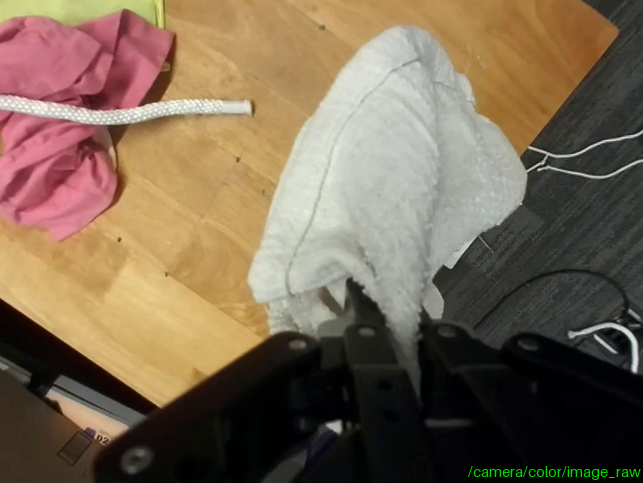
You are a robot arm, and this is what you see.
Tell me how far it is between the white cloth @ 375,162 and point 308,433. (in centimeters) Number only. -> 8.7
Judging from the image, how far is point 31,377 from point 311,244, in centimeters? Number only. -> 107.2
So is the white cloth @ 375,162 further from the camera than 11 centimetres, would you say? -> Yes.
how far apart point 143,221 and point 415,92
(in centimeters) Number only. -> 43.0
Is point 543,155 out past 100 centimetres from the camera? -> Yes.
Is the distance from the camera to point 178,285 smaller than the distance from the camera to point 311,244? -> No.
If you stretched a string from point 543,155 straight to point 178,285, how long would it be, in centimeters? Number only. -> 124.4
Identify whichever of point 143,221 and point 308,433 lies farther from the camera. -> point 143,221
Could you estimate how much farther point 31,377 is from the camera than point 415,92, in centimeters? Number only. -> 83.1
